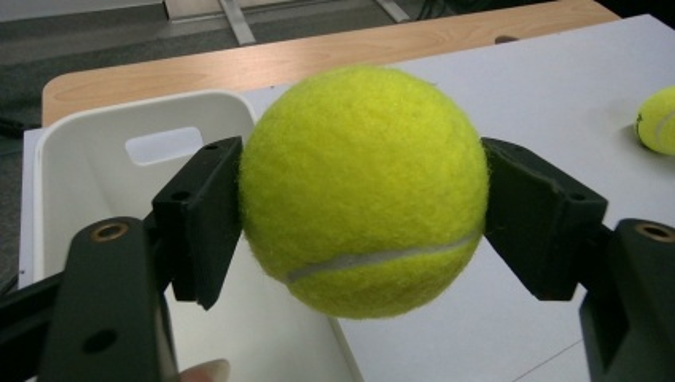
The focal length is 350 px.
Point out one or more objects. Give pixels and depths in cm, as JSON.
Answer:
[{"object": "white bin", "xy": [88, 159], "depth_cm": 18.2}, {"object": "yellow tennis ball", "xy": [363, 191], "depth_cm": 7.6}]

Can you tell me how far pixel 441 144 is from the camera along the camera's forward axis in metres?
0.080

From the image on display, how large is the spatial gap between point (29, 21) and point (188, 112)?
76.19 inches

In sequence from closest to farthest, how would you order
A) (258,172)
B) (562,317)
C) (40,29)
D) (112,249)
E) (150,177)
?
(112,249) < (258,172) < (150,177) < (562,317) < (40,29)

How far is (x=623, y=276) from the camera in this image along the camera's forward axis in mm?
64

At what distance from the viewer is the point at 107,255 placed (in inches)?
2.59

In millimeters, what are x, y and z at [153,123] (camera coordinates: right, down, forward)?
(-100, -37, 187)

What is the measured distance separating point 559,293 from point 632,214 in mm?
294

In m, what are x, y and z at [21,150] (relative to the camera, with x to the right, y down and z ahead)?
(-1.014, -0.131, 1.100)

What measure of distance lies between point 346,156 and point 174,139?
25.1 cm

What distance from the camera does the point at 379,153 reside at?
0.076 metres

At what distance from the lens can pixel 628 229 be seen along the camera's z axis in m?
0.070

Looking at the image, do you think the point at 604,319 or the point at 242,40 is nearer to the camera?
the point at 604,319

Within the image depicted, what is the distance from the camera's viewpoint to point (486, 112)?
0.353 meters

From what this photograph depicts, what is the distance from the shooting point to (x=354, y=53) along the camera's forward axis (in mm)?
427

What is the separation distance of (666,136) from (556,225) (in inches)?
13.97

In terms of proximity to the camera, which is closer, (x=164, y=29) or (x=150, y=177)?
(x=150, y=177)

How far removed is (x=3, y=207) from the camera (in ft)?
3.222
